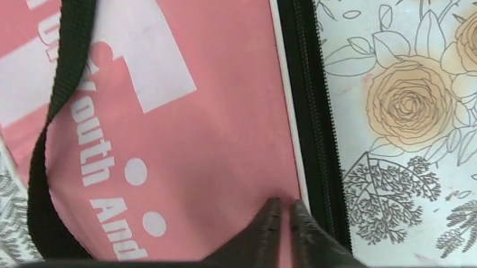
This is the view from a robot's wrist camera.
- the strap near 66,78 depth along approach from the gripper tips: 4.6 cm.
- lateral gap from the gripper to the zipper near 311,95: Right by 1.1 cm.
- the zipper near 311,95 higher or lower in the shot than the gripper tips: Higher.
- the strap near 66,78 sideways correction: Left by 9.8 cm.
